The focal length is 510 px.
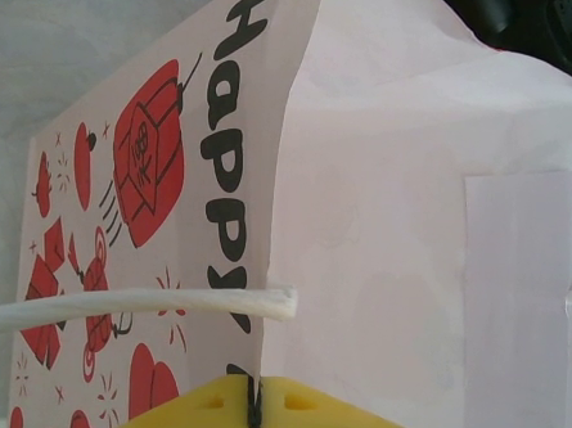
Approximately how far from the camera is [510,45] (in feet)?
0.876

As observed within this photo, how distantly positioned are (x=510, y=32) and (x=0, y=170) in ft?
1.156

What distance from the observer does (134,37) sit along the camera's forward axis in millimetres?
451

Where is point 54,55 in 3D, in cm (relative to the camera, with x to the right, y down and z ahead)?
(-19.4, -13.3, 40.8)

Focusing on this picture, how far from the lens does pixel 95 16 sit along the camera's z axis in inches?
17.12

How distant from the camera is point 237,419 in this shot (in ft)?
0.238

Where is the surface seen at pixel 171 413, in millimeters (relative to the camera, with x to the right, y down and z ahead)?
(-17, 30, 74)

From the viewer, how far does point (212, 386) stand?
0.083 meters

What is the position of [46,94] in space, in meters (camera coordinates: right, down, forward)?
(-0.196, -0.098, 0.398)

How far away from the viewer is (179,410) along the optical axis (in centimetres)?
7.5

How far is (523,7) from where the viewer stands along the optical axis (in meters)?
0.257

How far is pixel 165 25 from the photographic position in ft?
1.546

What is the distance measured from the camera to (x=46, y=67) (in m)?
0.403

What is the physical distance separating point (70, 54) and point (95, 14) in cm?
4.8
